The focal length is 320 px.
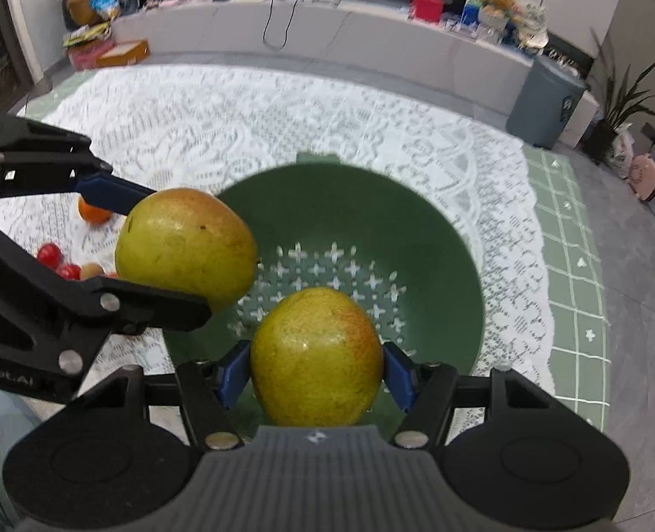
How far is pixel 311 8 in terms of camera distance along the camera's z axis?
1124mm

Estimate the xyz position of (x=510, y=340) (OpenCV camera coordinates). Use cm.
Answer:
(16.8, 6.7, 25.6)

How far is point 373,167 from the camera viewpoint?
1.163 ft

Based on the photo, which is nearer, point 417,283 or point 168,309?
point 168,309

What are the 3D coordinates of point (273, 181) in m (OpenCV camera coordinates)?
(-0.040, -0.064, 0.235)

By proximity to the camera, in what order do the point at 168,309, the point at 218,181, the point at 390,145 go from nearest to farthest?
the point at 168,309, the point at 218,181, the point at 390,145

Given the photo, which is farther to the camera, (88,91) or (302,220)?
(88,91)

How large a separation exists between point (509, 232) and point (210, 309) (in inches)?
12.81

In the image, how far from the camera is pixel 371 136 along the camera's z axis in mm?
388

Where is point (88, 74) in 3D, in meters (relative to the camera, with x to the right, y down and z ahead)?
(-0.586, -0.483, 0.525)

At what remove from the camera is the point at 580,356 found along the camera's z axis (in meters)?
0.249

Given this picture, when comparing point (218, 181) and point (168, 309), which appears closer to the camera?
point (168, 309)

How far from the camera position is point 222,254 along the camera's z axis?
0.129 meters

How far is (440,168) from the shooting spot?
1.205ft

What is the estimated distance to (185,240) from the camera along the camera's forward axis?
0.120 m

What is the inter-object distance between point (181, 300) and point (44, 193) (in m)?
0.090

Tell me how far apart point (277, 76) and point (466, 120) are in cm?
31.4

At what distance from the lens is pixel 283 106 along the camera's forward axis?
1.359 ft

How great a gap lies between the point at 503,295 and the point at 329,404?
24.1 cm

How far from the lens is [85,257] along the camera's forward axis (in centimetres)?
26.8

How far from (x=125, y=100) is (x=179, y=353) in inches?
20.19

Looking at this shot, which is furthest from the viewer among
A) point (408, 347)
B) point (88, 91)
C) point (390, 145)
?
point (88, 91)

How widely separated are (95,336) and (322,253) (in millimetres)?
220
